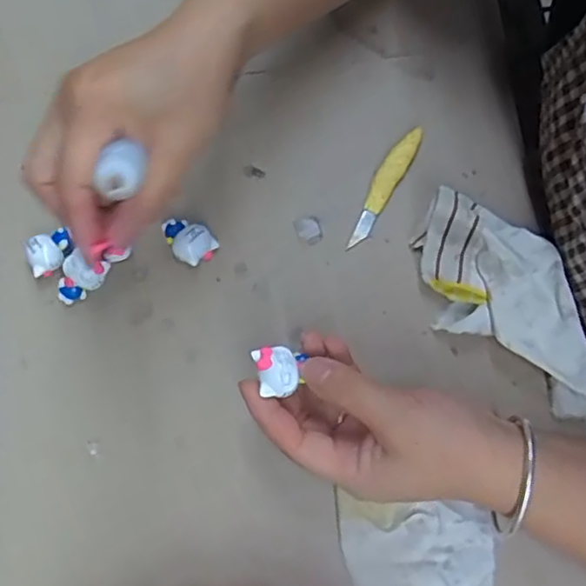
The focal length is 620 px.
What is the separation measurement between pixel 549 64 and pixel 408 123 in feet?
0.32

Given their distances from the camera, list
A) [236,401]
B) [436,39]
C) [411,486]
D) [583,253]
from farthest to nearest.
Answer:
1. [436,39]
2. [236,401]
3. [583,253]
4. [411,486]

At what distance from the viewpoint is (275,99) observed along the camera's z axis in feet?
1.42

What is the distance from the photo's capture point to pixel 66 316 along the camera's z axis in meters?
0.39

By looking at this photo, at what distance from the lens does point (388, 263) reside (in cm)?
39.8

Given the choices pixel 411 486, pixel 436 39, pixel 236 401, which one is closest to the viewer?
pixel 411 486

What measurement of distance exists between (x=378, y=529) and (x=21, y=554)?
20.3 cm

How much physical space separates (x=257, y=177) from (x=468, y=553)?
0.26m

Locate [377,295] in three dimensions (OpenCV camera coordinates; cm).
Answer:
(5.4, 0.1, 39.5)

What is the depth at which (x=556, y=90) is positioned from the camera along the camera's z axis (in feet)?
1.13

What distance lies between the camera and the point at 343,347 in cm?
33.5

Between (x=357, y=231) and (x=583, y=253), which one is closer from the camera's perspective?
(x=583, y=253)

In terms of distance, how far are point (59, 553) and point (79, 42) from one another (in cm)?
38.9

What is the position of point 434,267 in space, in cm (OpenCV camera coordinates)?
(8.6, -1.6, 37.9)

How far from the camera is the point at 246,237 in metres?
0.41

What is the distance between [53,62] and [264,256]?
0.26 m

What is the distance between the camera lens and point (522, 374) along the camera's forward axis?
381mm

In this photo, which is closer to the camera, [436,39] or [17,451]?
[17,451]

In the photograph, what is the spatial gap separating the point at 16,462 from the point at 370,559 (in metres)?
0.21

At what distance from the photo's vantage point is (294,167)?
0.42m

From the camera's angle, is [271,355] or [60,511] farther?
[60,511]

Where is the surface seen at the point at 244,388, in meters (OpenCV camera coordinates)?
(-0.025, 0.049, 0.322)

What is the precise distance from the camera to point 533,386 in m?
0.38
